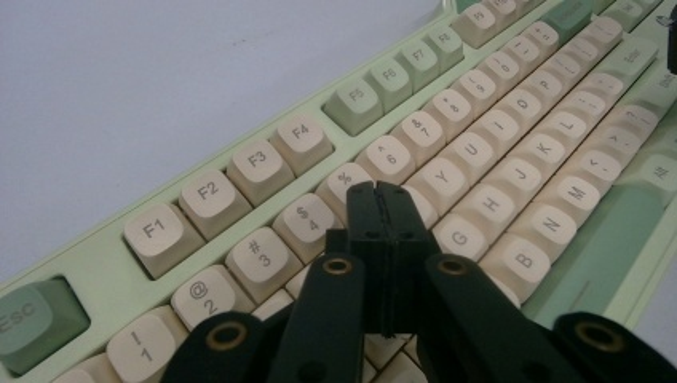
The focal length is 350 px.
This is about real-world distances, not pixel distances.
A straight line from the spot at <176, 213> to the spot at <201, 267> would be 0.018 m long.
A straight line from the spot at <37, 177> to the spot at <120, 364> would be 0.113 m long.
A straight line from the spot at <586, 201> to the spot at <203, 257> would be 0.130 m long.
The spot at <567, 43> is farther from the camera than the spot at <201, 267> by 0.061 m.
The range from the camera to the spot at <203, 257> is 0.105 m.
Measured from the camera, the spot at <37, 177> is 0.150 m away.
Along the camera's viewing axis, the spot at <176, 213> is 0.103 m out.
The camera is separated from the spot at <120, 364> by 0.084 m.
